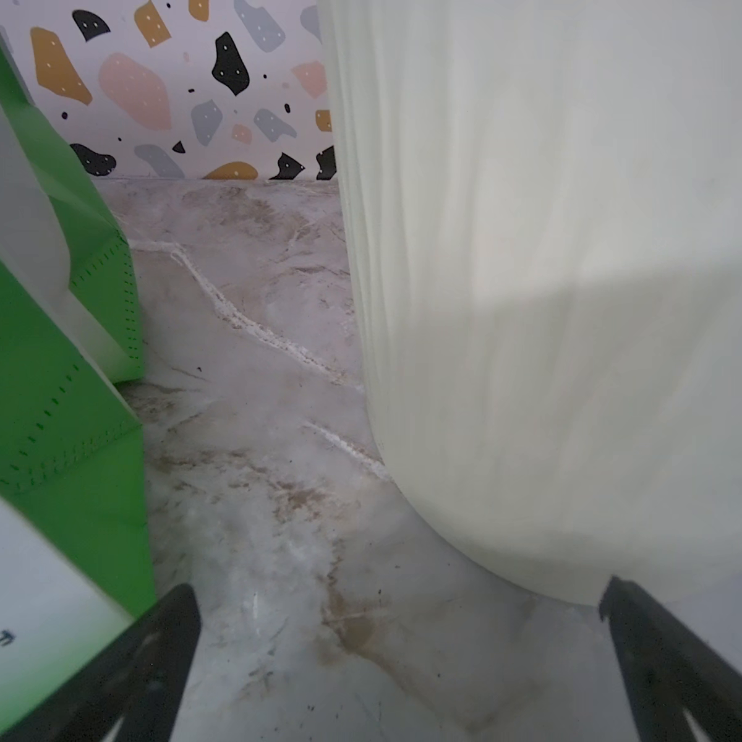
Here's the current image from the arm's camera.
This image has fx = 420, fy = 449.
Which way, up or down in the wrist camera picture, should the jaws move so they point straight at the cream-white ribbed plastic bin at 656,257? Answer in a sentence.
In image space, the end effector points at the cream-white ribbed plastic bin at 656,257 after moving up.
Distance of the cream-white ribbed plastic bin at 656,257 from the lens? In centimetres, please. Roughly is fine. Answer in a sentence.
The distance between the lens and the cream-white ribbed plastic bin at 656,257 is 6 centimetres.
how far left or right do the fingers have to go to be in line with the cream-white ribbed plastic bin at 656,257
In centimetres, please. Roughly is fine. Answer in a sentence.
Taken left-right from the claw, the cream-white ribbed plastic bin at 656,257 is located 4 centimetres right.
